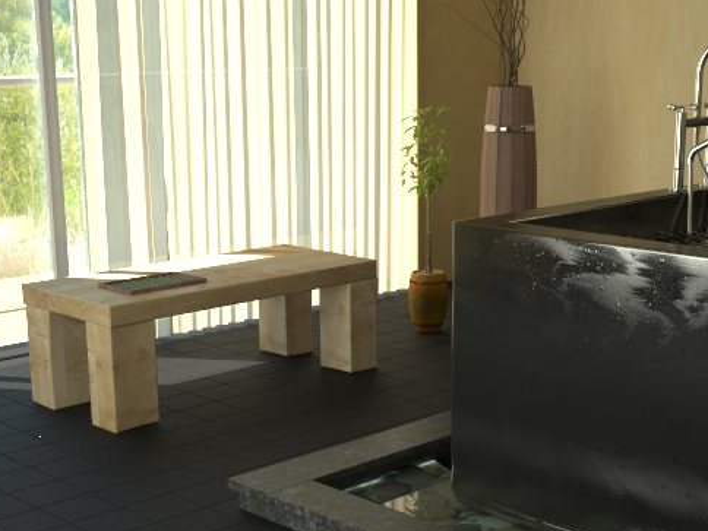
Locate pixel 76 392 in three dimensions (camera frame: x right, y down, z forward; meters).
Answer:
(-0.91, 0.42, 4.32)

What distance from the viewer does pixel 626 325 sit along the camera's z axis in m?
2.84

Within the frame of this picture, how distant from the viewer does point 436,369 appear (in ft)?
15.5

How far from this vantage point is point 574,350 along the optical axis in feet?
9.71

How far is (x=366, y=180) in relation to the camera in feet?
19.2

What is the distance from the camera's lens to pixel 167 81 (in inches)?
200

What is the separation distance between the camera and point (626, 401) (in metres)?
2.87

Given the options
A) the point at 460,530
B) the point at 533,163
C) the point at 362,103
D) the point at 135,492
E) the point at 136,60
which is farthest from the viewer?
the point at 362,103

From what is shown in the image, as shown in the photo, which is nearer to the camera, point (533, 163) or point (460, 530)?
point (460, 530)

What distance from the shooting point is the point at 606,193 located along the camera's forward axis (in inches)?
242

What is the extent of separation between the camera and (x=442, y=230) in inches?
248

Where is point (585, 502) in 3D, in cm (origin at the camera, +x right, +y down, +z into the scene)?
(54, 56, 299)

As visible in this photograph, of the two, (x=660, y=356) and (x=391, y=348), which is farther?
(x=391, y=348)

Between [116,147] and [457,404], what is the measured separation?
2206mm

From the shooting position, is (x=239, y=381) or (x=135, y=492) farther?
(x=239, y=381)

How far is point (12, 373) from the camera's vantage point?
4741mm

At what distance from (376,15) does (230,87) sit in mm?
875

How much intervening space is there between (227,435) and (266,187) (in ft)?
5.68

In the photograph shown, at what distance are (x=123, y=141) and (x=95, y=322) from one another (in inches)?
45.5

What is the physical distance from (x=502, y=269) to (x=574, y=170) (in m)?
3.30

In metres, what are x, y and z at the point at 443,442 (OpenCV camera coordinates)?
(0.26, 0.50, 3.67)

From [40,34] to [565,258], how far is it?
2691 mm

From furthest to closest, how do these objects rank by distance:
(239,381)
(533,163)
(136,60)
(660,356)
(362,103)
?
(362,103)
(533,163)
(136,60)
(239,381)
(660,356)
